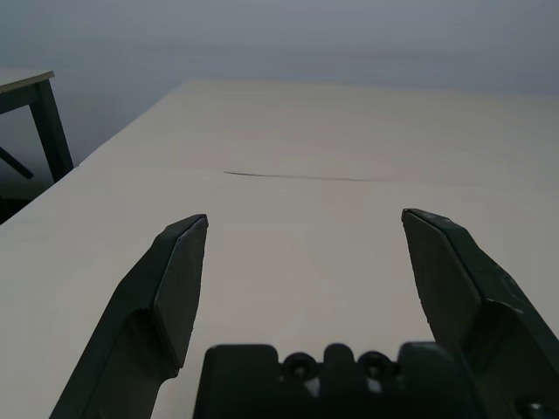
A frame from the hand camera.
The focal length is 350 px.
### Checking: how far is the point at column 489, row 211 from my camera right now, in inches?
14.1in

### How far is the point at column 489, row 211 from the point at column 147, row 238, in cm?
34.0cm

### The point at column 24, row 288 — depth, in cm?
24.1cm

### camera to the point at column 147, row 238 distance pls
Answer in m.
0.296m

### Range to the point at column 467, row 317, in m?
0.080m

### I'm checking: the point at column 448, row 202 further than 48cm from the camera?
no

